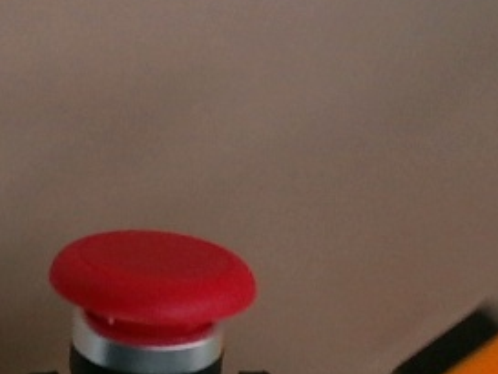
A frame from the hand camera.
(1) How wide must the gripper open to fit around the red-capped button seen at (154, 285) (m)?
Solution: 0.038
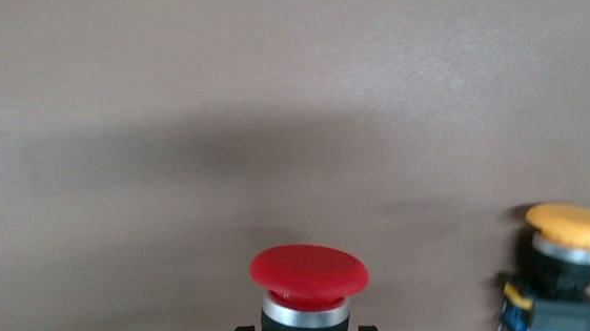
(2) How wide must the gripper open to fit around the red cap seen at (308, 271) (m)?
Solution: 0.038
